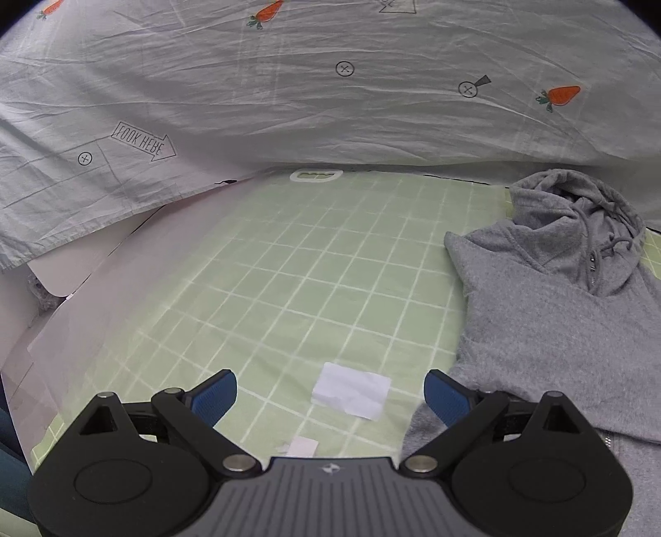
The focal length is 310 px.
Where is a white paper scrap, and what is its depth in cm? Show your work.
Location: (354, 392)
Edges: (317, 380), (385, 400)
Size in the image = sqrt((385 - 317)^2 + (400 - 380)^2) = 71 px
Physical size: about 5.8 cm
Distance from the camera = focal length * physical size / size in the image = 310 * 5.8 / 71 = 25.3 cm
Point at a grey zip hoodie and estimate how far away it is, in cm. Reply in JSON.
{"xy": [565, 302], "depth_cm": 23.5}
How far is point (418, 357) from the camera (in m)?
0.248
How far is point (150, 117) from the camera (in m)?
0.440
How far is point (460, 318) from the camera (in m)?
0.266
